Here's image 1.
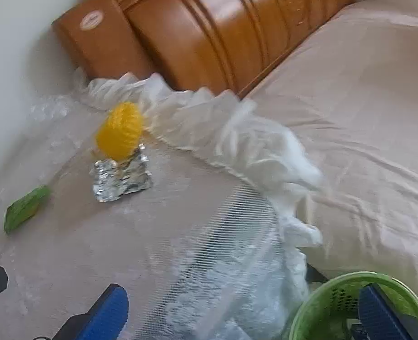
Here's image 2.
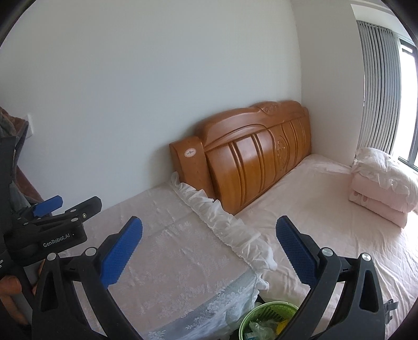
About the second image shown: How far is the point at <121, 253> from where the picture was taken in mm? approx. 79 mm
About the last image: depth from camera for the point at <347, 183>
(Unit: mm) approx. 1021 mm
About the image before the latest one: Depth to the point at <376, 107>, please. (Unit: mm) approx. 712 mm
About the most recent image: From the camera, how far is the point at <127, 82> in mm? approx. 550 mm
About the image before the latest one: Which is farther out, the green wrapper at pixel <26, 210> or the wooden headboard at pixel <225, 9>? the wooden headboard
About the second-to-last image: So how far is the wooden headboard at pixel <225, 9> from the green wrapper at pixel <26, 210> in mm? approx. 710 mm
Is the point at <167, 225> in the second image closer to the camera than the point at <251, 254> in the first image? no
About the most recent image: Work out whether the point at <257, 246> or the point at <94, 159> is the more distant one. the point at <94, 159>
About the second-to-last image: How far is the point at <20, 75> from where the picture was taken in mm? approx. 540 mm
